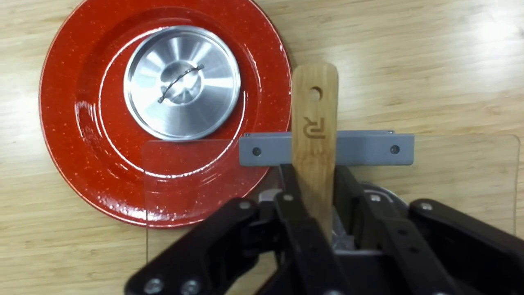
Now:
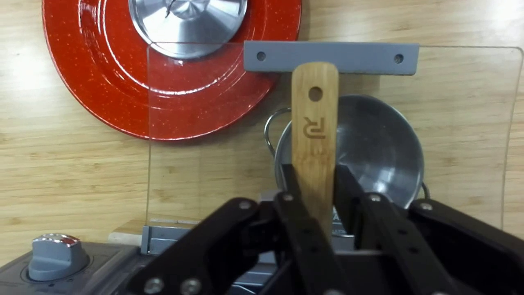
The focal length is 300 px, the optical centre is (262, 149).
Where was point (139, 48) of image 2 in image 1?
[135, 132]
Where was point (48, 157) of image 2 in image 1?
[43, 245]
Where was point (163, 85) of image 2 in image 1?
[159, 167]
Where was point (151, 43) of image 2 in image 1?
[146, 126]
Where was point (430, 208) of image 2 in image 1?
on the gripper
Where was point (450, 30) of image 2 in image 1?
[443, 102]
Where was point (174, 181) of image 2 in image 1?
hidden
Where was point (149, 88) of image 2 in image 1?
[144, 172]
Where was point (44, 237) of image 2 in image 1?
out of view
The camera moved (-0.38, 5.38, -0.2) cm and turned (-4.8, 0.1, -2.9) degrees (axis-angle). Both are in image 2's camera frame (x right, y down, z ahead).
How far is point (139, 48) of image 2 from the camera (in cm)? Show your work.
Match in image 1: (135, 132)
Lens distortion: small
With the camera's turn undone = (135, 132) rotated by (4.8, -0.1, 2.9) degrees = (135, 100)
Shift in y = 100 - 48 = 52 px
Pixels from centre = 100 - 149 = -49 px
Depth = (focal length * move down - pixels from centre * move ahead) / shift = (300 * 5.38 - (-49) * (-0.2)) / 52 = (1614 - 9.8) / 52 = 1604.2 / 52 = 30.9 cm
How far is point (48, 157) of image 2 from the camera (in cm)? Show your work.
Match in image 1: (43, 245)
Lens distortion: small
With the camera's turn undone = (43, 245) rotated by (4.8, -0.1, 2.9) degrees = (43, 207)
Shift in y = 207 - 157 = 50 px
Pixels from centre = 207 - 149 = 58 px
Depth = (focal length * move down - pixels from centre * move ahead) / shift = (300 * 5.38 - 58 * (-0.2)) / 50 = (1614 - (-11.6)) / 50 = 1625.6 / 50 = 32.5 cm
